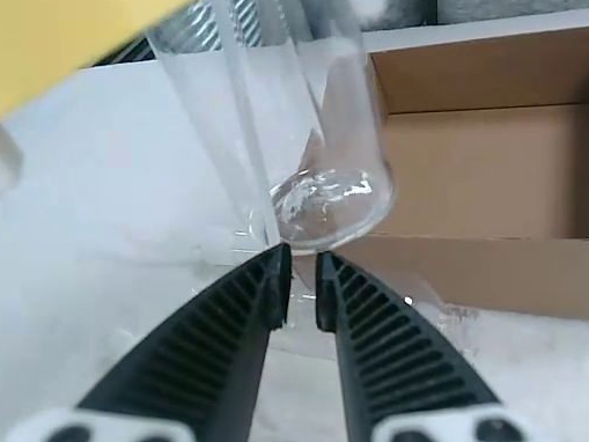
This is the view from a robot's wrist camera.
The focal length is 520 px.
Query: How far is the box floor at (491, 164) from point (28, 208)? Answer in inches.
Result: Approx. 14.7 inches
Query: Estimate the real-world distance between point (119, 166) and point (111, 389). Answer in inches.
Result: Approx. 15.6 inches
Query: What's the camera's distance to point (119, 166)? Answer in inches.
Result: Approx. 18.1 inches
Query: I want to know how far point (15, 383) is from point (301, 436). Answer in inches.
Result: Approx. 7.1 inches
